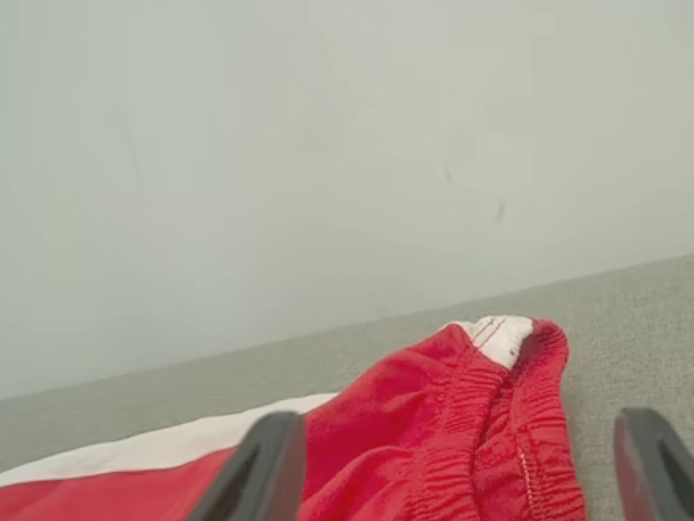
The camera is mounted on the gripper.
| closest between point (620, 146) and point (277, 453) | point (277, 453) |
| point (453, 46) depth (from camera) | 525 mm |
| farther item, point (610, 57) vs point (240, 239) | point (240, 239) |
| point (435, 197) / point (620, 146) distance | 134 mm |
